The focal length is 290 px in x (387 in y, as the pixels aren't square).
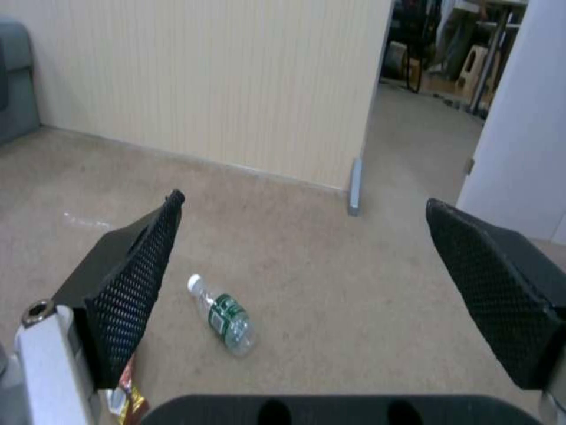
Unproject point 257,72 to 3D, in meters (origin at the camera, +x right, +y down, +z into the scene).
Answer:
(-0.092, -0.365, 1.004)

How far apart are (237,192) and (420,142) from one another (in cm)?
131.0

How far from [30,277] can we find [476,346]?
0.98 m

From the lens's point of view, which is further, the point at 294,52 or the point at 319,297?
the point at 294,52

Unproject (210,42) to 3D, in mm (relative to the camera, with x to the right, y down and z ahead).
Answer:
(-252, -434, 982)

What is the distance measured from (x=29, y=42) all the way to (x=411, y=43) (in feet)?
12.10

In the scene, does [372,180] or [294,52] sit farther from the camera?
[372,180]

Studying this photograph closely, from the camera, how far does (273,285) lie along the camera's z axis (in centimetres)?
70.5

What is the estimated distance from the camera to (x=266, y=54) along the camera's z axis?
0.98 m

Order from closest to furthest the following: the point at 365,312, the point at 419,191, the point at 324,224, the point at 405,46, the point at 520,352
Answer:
the point at 520,352
the point at 365,312
the point at 324,224
the point at 419,191
the point at 405,46

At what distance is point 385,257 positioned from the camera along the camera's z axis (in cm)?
85.9

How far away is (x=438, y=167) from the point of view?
4.973 ft

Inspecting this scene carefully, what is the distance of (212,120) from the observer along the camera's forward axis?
107.1cm

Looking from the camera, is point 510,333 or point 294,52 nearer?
point 510,333

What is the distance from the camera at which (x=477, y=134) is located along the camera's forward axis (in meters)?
2.20

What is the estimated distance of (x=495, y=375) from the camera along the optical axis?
610mm

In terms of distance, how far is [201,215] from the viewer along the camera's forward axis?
0.87m

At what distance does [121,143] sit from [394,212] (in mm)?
1065

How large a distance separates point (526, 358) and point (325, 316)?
23.77 inches

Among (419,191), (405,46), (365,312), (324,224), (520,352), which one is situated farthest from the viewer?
(405,46)

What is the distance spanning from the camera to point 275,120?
3.460 ft

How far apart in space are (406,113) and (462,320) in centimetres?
187.2

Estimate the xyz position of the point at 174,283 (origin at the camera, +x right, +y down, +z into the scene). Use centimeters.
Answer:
(-25.0, 11.9, 65.9)
